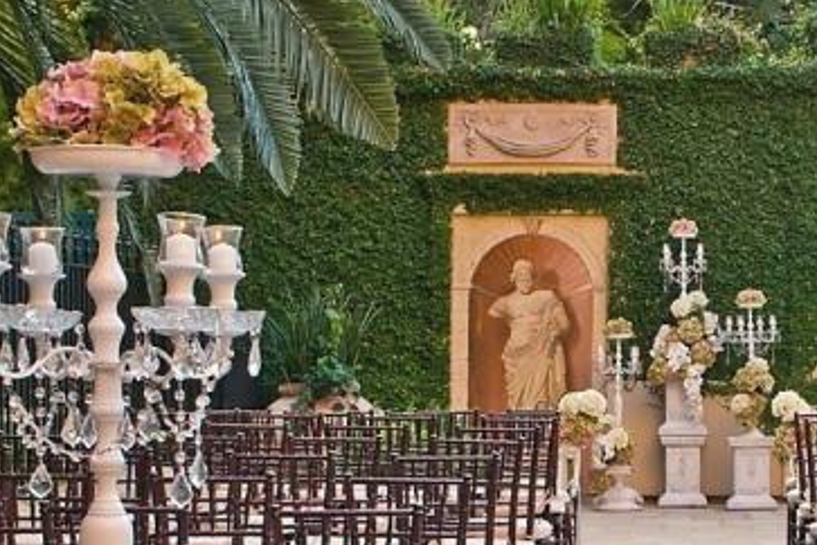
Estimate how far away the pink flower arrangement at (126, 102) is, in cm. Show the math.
Opposite edges: (17, 101), (215, 125)
Real size ≈ 32.4 cm
Size in the image = √((215 - 17)² + (125 - 101)²) = 199 px
Focal length ≈ 2070 px
Distance = focal length × real size / size in the image = 2070 × 32.4 / 199 = 337.0 cm
